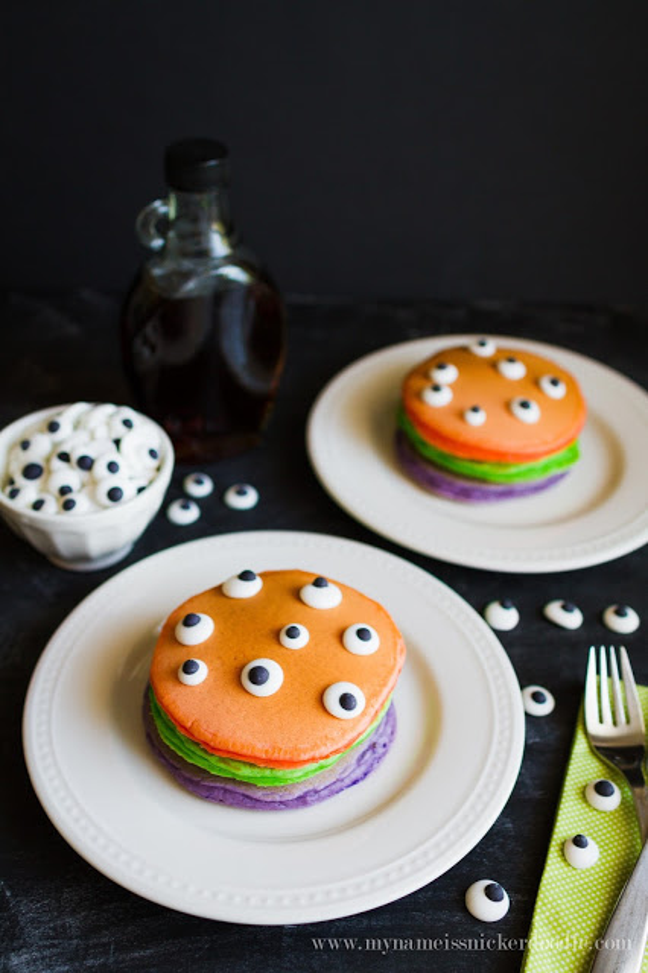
**Question:** Give me the depth of the surface at column 251, row 494. (in cm)
**Answer:** 88.3

**Question:** Work out how much farther the glass syrup bottle near column 201, row 315 lies from the camera than the orange pancake near column 303, row 671 does. (in cm)
**Answer:** 16.7

**Question:** distance camera the purple pancake near column 283, row 792
(in cm)
**Answer:** 68.2

